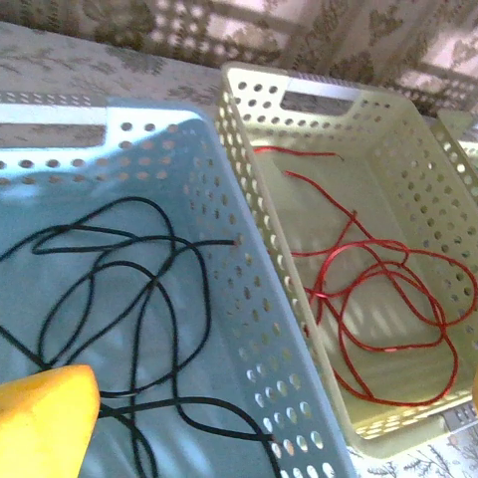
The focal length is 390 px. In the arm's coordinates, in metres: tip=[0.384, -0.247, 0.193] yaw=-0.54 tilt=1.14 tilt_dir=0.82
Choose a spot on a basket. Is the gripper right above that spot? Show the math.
Basket: at (161, 154)
Where the gripper would land: (161, 465)
Error right in the picture ~ -0.041 m
Error up in the picture ~ 0.189 m
Picture right, in the arm's axes = (cos(yaw), sin(yaw)) = (cos(-0.54), sin(-0.54)) = (0.858, -0.514)
Picture up, in the arm's axes = (-sin(yaw), cos(yaw)) = (0.514, 0.858)
Move = error right * picture right + error up * picture up = -0.041 * (0.858, -0.514) + 0.189 * (0.514, 0.858) = (0.062, 0.183) m
Target = tip + move = (0.384, -0.247) + (0.062, 0.183) = (0.446, -0.064) m
Length of the move = sqrt(0.062**2 + 0.183**2) = 0.193 m
Lined up (within 0.02 m)? 0.193 >= 0.02, so no
